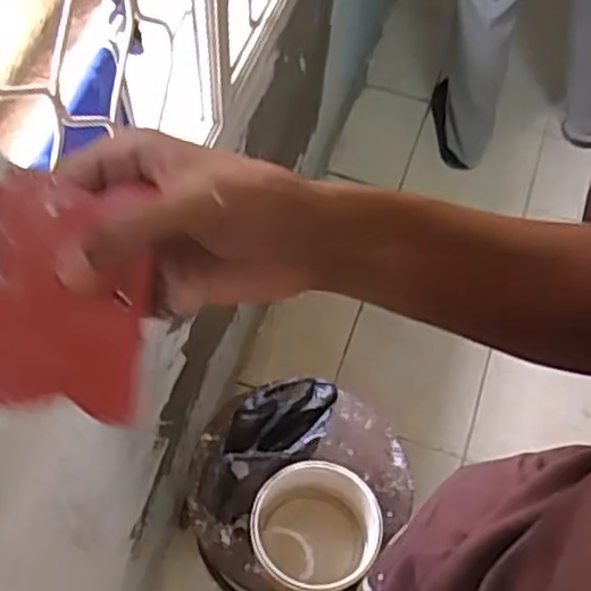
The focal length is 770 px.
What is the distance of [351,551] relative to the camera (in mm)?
1055

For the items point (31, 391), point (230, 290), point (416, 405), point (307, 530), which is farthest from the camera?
point (416, 405)

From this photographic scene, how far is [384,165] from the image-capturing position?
7.058ft

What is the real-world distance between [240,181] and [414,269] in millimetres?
112

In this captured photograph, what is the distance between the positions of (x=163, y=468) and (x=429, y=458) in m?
0.62

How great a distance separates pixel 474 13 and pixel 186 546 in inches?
48.24

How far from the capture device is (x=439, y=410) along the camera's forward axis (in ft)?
5.26

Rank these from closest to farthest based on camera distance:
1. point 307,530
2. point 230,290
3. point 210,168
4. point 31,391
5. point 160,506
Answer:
1. point 31,391
2. point 210,168
3. point 230,290
4. point 307,530
5. point 160,506

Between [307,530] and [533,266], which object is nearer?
[533,266]

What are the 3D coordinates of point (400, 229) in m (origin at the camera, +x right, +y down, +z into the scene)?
(0.049, -0.031, 0.371)

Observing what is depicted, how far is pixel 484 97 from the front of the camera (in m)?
1.86

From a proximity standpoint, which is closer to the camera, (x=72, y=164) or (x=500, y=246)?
(x=72, y=164)

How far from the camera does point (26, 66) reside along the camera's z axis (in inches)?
81.24

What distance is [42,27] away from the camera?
6.535 ft

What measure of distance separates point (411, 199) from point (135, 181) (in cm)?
13.3

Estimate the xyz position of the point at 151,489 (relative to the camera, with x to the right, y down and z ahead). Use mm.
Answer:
(-240, 324, 1262)

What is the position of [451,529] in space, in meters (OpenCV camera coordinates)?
(0.109, 0.164, 0.542)

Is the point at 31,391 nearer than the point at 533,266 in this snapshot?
Yes

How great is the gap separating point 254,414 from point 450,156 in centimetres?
111.4

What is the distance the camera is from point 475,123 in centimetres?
189.3

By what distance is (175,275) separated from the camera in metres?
0.34

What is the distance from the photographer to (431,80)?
2611mm

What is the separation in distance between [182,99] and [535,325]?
2.211 ft
